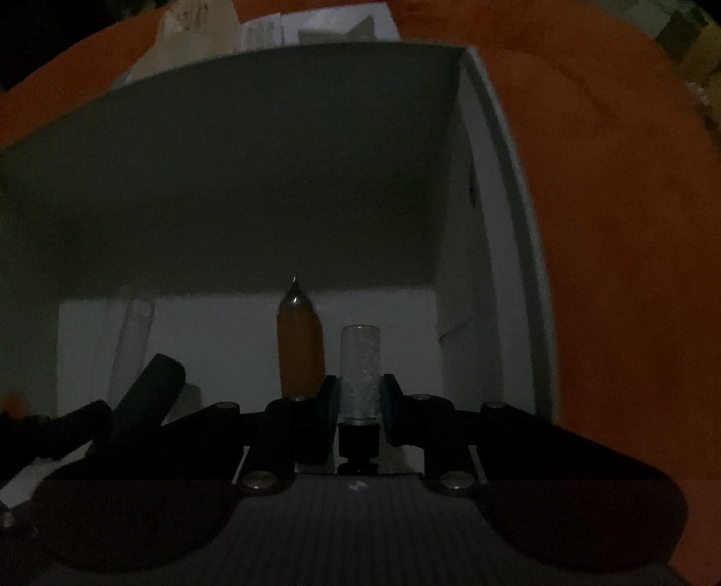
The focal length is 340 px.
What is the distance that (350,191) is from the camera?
0.24m

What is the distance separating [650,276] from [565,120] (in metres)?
0.19

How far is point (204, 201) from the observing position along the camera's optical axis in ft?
0.79

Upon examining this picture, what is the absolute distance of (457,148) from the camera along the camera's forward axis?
16.2 cm

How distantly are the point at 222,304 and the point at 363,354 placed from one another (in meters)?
0.13

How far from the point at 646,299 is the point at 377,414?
277mm

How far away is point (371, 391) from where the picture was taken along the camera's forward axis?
13.8 centimetres

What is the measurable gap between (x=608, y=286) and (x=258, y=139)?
293mm

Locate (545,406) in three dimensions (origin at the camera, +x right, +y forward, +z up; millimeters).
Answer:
(58, 93, -32)

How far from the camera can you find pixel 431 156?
209 millimetres

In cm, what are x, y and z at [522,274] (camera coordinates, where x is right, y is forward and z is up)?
(5.5, 10.8, 1.1)

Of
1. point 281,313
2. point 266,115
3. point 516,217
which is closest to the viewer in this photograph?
point 516,217

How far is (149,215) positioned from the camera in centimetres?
23.8

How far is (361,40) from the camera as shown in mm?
123

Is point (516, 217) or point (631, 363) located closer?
point (516, 217)

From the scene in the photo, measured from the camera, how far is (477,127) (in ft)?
0.42

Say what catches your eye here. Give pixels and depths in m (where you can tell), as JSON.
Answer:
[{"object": "clear-capped pen", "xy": [359, 374]}, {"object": "orange cloth", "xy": [621, 225], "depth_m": 0.246}]

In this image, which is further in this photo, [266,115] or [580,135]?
[580,135]
